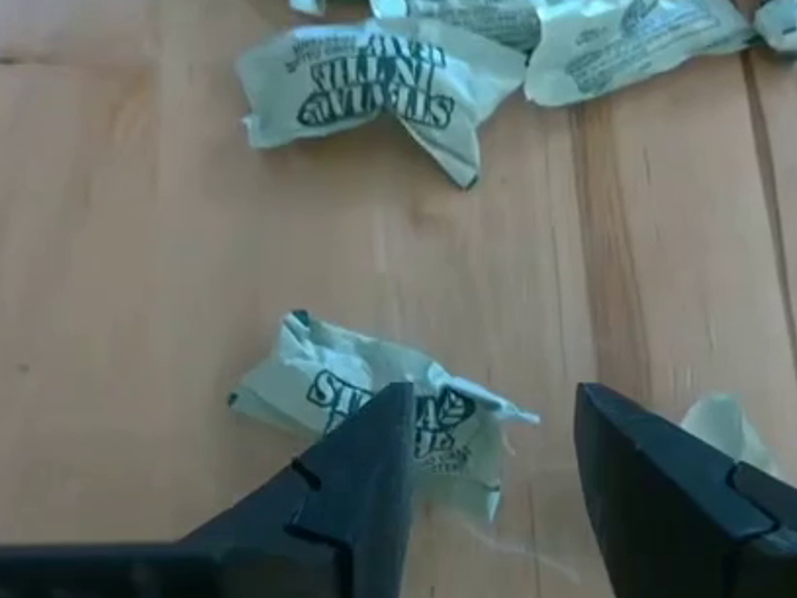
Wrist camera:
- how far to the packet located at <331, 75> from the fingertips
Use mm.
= 73
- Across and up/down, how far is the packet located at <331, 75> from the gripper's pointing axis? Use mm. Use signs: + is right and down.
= [-33, -55]
